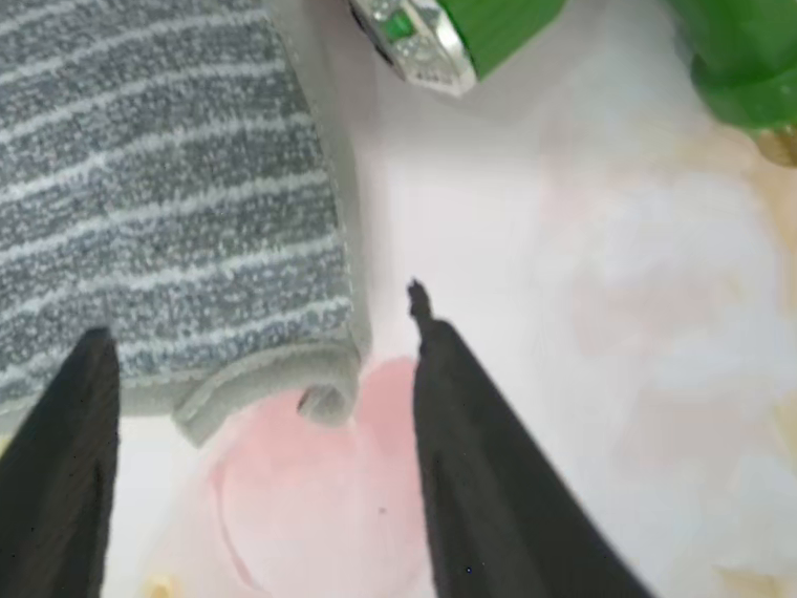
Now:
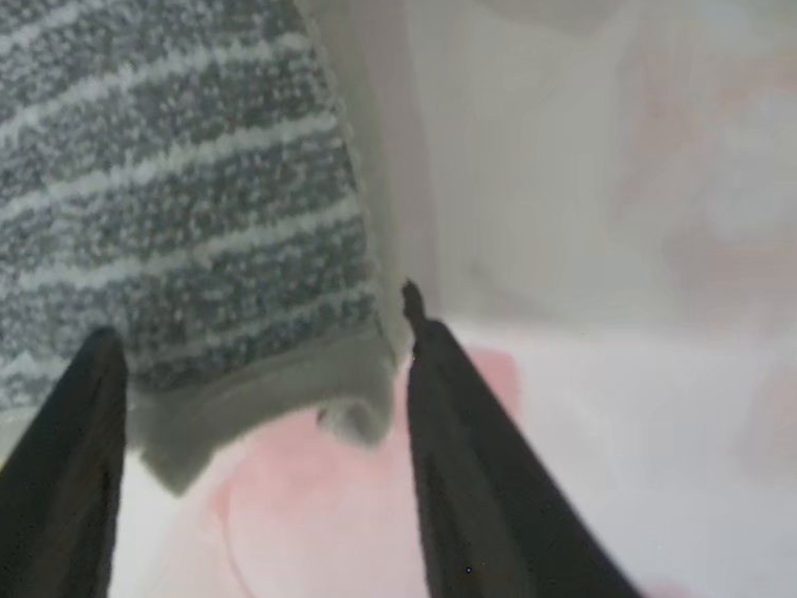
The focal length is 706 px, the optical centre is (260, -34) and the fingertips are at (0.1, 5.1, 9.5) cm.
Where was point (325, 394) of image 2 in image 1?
[310, 379]
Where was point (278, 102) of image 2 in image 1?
[287, 160]
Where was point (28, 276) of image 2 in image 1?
[87, 282]
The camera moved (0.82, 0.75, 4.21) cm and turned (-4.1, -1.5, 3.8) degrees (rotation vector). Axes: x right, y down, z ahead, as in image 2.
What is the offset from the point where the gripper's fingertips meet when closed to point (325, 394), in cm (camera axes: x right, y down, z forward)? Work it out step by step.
Match in image 1: (310, 379)
Lens distortion: small, but non-square pixels can throw off triangulation
Estimated depth ≈ 10.5 cm
Right of the camera ≈ 1.0 cm
Down from the camera ≈ 5.9 cm
Offset = (right, down, depth) − fingertips = (1.0, 5.9, 10.5) − (0.1, 5.1, 9.5) = (0.9, 0.8, 1.0) cm
Between the fingers? maybe
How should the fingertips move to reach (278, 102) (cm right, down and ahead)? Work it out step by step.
Match in image 1: (287, 160)
Lens distortion: small
Without the rotation = (287, 160) rotated by (4.1, 1.5, -3.8) degrees = (316, 104)
Disparity in x = 316 − 278 = 38 px
Pixels from centre = 316 − 260 = 56 px
Depth = (focal length × move right − pixels from centre × move ahead) ÷ disparity = (706 × 0.82 − 56 × 4.21) ÷ 38 = (578.92 − 235.76) ÷ 38 = 343.16 ÷ 38 = 9.0 cm
Right of the camera = (x − centre x) × depth ÷ focal length = (278 − 260) × 9.0 ÷ 706 = 0.2 cm
Down from the camera = (y − centre y) × depth ÷ focal length = (102 − (-34)) × 9.0 ÷ 706 = 1.7 cm
Offset = (right, down, depth) − fingertips = (0.2, 1.7, 9.0) − (0.1, 5.1, 9.5) = (0.1, -3.4, -0.5) cm
Between the fingers? no
